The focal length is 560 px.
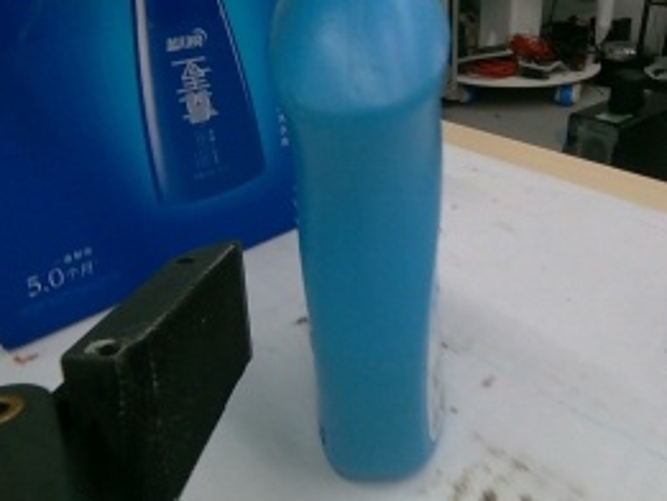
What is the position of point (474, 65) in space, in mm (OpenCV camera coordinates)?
(733, -966, 2802)

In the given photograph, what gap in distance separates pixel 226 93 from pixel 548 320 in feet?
0.694

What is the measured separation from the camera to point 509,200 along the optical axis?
389 millimetres

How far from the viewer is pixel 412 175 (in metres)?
0.150

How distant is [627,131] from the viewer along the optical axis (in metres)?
1.389

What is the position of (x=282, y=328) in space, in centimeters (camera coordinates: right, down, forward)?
(-2.5, 4.0, 29.3)

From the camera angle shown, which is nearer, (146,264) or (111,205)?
(111,205)

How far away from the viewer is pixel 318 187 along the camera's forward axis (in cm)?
15.4

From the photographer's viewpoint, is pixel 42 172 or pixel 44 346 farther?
pixel 44 346

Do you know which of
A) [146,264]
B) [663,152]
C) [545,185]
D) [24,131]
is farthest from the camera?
[663,152]

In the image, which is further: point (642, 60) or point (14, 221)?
point (642, 60)

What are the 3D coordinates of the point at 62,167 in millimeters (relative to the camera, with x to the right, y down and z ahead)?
(-126, -40, 280)

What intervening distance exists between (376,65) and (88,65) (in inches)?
7.33

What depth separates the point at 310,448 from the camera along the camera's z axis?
0.741 feet

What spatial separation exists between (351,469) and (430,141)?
0.123 metres

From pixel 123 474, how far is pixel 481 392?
194mm

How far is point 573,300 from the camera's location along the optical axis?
0.286m

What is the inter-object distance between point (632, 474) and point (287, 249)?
0.232 meters

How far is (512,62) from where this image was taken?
275.2 centimetres

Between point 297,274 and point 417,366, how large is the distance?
0.161 metres

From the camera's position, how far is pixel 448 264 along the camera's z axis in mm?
329

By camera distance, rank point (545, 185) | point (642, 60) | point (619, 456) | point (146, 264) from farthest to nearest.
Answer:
point (642, 60) → point (545, 185) → point (146, 264) → point (619, 456)

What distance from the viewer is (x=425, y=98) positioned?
0.459 feet
